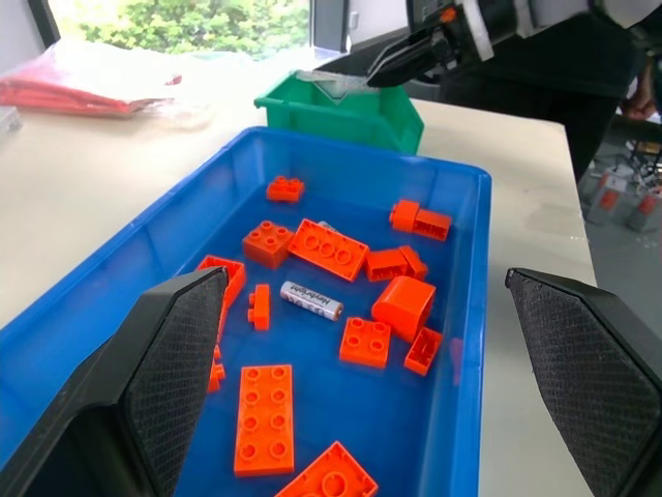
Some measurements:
1. How far is the spot at [441, 264] from where the picture was taken?
Around 32.7 cm.
2. What's the camera's distance to the spot at [627, 445]?
Around 6.2 cm.
3. Need depth of the spot at [52, 378] from the camera.
Around 21.4 cm.
4. Could you estimate how far the spot at [326, 370] is from the camera?
Around 24.7 cm.
5. If you measured from the camera, would the spot at [637, 22] or the spot at [548, 258] be closer?
The spot at [637, 22].
6. How far away does the spot at [544, 360] sit from the point where this was shot?
Around 8.7 cm.
